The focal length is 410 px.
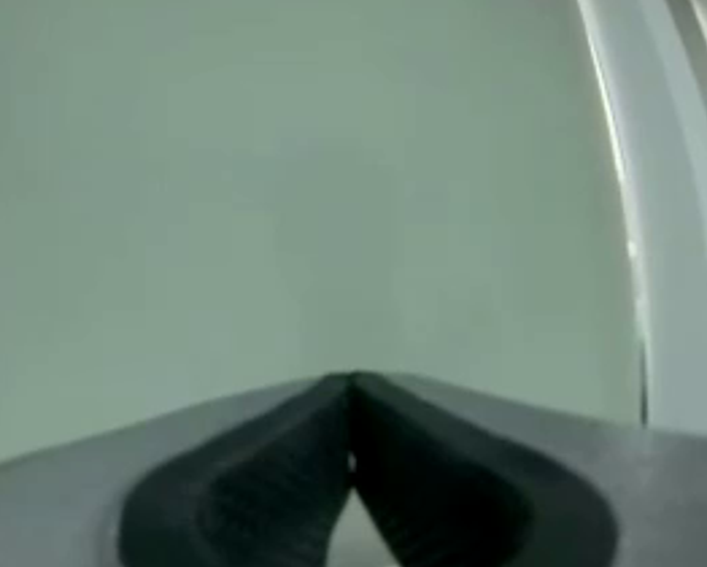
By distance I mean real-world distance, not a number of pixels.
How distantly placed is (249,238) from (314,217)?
109 mm

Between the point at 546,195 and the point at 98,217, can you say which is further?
the point at 546,195

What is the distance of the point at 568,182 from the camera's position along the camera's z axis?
0.863 m

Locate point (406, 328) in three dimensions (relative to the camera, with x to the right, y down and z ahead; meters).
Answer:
(0.086, 0.074, 0.684)

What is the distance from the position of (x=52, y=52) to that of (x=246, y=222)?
0.431 meters

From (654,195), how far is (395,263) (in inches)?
30.80

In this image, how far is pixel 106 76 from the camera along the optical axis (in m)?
0.516

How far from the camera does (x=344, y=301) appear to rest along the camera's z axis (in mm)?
646

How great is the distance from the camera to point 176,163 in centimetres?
55.8

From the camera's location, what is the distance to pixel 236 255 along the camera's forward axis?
23.13 inches

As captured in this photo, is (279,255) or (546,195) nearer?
(279,255)

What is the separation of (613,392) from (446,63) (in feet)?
2.693

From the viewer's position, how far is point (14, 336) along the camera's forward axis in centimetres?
46.9

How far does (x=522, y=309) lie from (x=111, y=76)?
83.8cm

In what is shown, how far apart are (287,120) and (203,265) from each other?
275mm

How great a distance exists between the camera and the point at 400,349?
26.67 inches

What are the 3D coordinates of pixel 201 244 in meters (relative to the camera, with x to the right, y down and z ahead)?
(-0.221, -0.051, 0.569)

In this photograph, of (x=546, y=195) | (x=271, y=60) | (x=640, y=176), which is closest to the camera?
(x=271, y=60)

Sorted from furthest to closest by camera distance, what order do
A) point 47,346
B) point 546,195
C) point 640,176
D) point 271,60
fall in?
point 640,176
point 546,195
point 271,60
point 47,346

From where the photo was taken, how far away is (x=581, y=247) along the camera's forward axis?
859 mm

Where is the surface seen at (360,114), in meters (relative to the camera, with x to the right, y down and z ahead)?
(0.015, -0.297, 0.676)

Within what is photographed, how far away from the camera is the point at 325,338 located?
24.89 inches

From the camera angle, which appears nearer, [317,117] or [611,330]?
[317,117]
